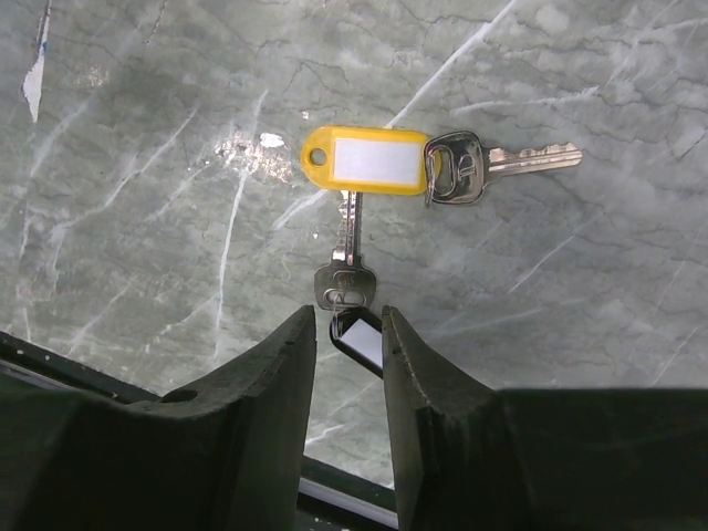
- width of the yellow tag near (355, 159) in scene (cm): 2.1
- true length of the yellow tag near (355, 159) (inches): 1.7
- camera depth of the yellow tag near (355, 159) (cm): 15.2
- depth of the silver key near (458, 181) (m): 0.153
